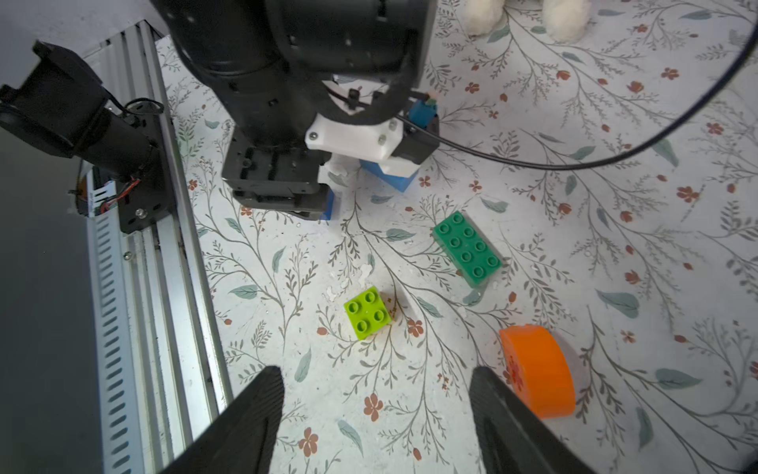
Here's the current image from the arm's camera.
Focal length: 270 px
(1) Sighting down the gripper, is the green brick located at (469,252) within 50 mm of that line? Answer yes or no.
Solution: No
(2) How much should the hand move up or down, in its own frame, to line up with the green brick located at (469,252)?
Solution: The gripper should go 39 mm down.
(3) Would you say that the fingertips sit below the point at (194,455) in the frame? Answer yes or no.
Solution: No.
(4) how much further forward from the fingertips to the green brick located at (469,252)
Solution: Looks like 153 mm.
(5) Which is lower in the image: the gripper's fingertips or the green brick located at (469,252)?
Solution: The gripper's fingertips are lower in the image.
